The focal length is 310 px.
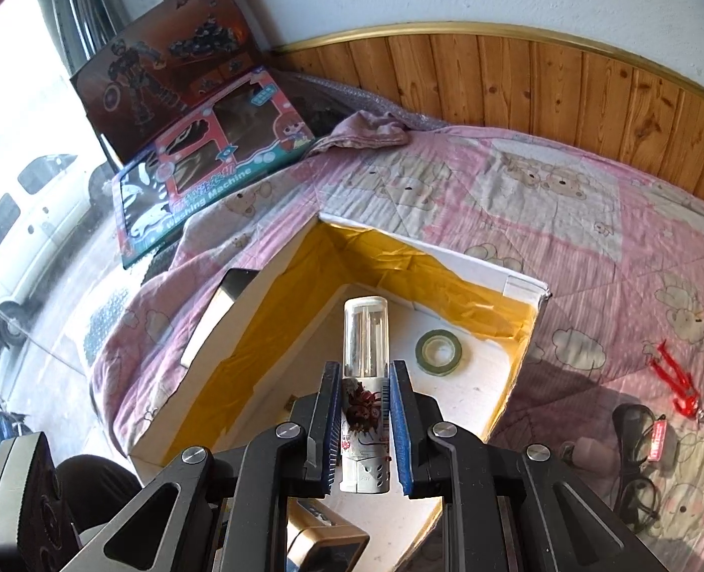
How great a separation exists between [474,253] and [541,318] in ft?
0.649

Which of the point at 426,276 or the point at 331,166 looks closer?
the point at 426,276

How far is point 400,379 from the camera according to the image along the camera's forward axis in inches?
4.15

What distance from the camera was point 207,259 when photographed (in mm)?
486

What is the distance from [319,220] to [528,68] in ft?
1.478

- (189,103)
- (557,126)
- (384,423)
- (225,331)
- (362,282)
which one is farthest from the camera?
(189,103)

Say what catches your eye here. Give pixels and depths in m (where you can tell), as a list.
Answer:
- pink quilted bed [541,199]: 0.392 m
- clear cap [366,339]

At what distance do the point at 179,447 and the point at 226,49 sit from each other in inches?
31.28

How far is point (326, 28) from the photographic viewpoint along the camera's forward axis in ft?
1.635

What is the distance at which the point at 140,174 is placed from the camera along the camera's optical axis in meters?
0.581

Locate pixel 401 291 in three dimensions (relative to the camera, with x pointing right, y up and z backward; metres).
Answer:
(0.053, -0.006, -0.326)

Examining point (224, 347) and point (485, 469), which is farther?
point (224, 347)

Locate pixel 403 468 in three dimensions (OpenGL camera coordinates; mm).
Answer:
(13, -49, -71)

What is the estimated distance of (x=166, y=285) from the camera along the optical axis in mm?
453

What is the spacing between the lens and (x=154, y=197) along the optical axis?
56.2 centimetres

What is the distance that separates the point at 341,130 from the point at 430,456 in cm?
58.0

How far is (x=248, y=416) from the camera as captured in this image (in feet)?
1.034

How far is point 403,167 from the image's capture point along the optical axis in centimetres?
51.5
